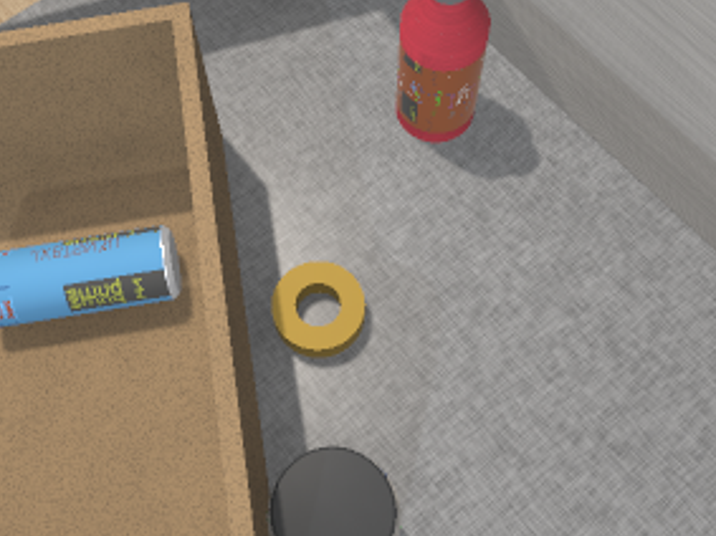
In the comparison between the point at 406,127 and the jar at 335,522, the closer to the camera is the jar at 335,522.
The estimated depth of the bottle at 441,51 from the camera is 66.1 centimetres.
Of the point at 292,54 and the can at 79,276, the one nearer the lens is the can at 79,276.
Looking through the camera, the point at 145,109 is about 70.4 centimetres away.
From the viewpoint of this photo, the point at 514,269 is 73.2 centimetres away.
The estimated depth of the point at 421,97 from the camera is 71.7 centimetres.
The depth of the point at 598,259 is 73.5 centimetres.
